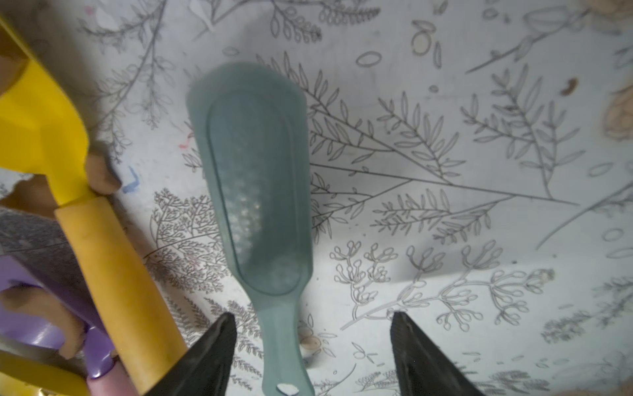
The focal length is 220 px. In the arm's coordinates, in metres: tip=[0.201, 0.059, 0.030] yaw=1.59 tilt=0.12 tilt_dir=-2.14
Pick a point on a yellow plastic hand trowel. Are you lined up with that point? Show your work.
Yellow plastic hand trowel: at (148, 343)
Spot straight below the gripper: (319, 281)
Error right in the picture ≈ -0.079 m
Error up in the picture ≈ -0.017 m
Picture right, in the arm's axes = (cos(yaw), sin(yaw)) = (cos(1.59), sin(1.59)) = (-0.019, 1.000)
Picture up, in the arm's axes = (-sin(yaw), cos(yaw)) = (-1.000, -0.019)
Move = error right × picture right + error up × picture up = -0.079 × (-0.019, 1.000) + (-0.017) × (-1.000, -0.019) = (0.019, -0.079) m
Target = tip + move = (0.201, 0.059) + (0.019, -0.079) = (0.220, -0.020) m
Length of the move = √(0.019² + (-0.079)²) = 0.081 m
Lined up (within 0.02 m)? 0.081 ≥ 0.02, so no
